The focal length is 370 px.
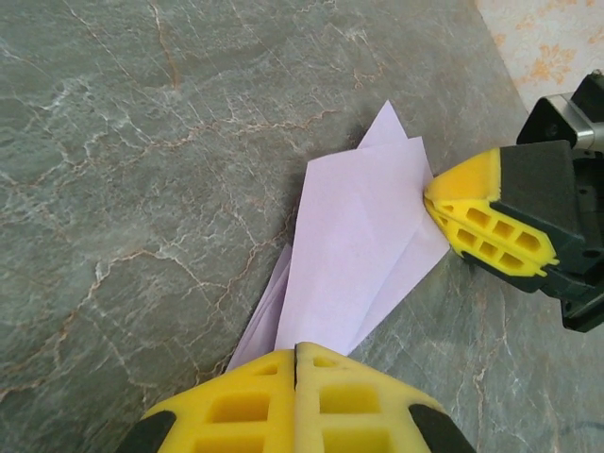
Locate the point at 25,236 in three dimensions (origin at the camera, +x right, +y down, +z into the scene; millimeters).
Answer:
(-55, 2, 75)

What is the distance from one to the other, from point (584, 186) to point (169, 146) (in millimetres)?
161

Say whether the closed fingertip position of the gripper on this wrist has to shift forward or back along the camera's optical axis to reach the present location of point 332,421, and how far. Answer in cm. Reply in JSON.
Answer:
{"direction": "back", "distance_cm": 3.4}

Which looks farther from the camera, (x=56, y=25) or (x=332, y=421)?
(x=56, y=25)

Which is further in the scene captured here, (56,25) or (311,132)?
(311,132)

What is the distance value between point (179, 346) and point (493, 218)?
5.59 inches

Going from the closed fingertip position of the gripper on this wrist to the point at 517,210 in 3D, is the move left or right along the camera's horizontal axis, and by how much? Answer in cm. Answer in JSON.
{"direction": "right", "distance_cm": 9.1}

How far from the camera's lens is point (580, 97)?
8.16 inches

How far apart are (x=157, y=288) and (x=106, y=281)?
0.45 inches

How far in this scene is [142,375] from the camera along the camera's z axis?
8.1cm

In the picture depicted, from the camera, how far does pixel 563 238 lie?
5.92 inches

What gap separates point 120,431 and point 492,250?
17.7 cm

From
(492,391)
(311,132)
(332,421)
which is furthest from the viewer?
(492,391)

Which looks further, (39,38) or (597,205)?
(597,205)

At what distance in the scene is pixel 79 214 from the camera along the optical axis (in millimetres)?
83

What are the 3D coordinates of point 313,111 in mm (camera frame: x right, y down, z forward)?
(7, -47, 152)

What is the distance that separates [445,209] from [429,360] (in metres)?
0.072

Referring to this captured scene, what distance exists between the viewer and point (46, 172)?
8.1 cm

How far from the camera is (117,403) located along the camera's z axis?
76mm

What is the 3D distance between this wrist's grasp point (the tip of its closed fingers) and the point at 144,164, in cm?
6.6

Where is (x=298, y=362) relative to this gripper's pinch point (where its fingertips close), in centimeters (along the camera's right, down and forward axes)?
(-0.1, -0.5, -1.3)

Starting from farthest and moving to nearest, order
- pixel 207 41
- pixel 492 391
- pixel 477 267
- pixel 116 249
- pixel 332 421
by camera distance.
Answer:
pixel 477 267 > pixel 492 391 > pixel 207 41 > pixel 116 249 > pixel 332 421

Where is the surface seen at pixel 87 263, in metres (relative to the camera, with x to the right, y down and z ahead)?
(-0.046, 0.008, 0.081)

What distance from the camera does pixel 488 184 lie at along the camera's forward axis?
0.163 meters

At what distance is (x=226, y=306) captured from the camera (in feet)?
0.326

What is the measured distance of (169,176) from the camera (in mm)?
100

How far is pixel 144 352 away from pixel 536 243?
16.6 cm
